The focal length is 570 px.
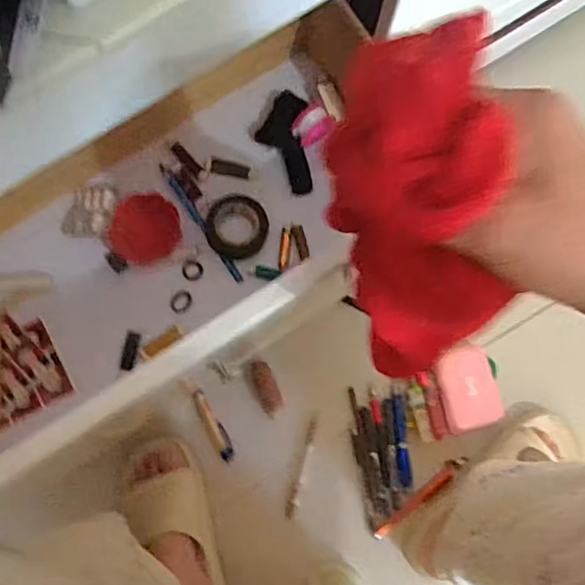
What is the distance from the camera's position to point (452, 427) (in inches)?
27.73

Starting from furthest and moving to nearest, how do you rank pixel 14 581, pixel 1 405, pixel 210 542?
pixel 210 542 > pixel 1 405 > pixel 14 581

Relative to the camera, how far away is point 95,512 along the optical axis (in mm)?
517

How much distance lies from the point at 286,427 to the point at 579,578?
402mm

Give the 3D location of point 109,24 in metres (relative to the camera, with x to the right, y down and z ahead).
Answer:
(-0.114, -0.165, 0.360)

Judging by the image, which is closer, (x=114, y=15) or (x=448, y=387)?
(x=114, y=15)

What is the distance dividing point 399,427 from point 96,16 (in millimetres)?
559

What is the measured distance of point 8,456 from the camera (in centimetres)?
38.2

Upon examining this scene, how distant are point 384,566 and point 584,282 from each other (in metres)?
0.552

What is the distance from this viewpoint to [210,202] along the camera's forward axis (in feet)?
1.920

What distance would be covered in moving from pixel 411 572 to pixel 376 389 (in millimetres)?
220

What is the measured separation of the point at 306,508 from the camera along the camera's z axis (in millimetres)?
688

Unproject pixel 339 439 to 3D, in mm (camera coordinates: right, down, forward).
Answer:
(59, 189, 716)

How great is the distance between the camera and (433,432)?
2.310 feet

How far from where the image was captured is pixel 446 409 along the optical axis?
707 millimetres

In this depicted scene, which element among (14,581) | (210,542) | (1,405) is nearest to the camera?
(14,581)

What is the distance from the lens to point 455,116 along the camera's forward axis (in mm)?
206

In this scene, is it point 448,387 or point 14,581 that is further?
point 448,387

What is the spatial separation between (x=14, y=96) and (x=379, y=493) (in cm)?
58.3

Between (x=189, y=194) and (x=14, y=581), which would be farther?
(x=189, y=194)

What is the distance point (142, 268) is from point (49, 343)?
12.0cm

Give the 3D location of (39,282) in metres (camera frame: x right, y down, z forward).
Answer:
(-0.258, -0.010, 0.566)

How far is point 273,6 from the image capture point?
445mm
